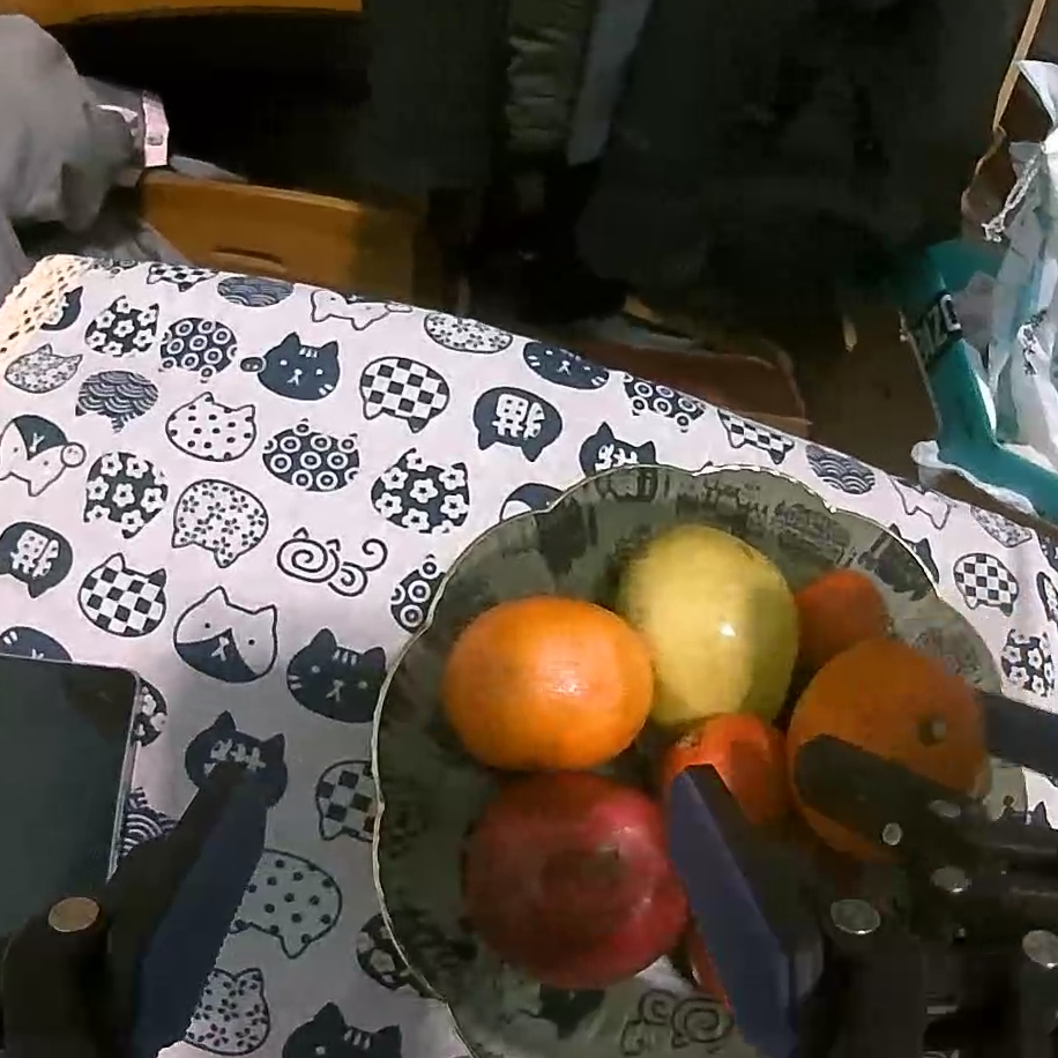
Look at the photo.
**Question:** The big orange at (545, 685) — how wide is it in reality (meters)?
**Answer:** 0.064 meters

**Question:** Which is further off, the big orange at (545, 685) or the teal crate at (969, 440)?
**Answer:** The teal crate

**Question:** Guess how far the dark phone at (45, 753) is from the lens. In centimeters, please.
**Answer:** 22.8 centimeters

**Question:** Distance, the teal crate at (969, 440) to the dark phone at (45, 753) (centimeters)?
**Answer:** 56.9 centimeters

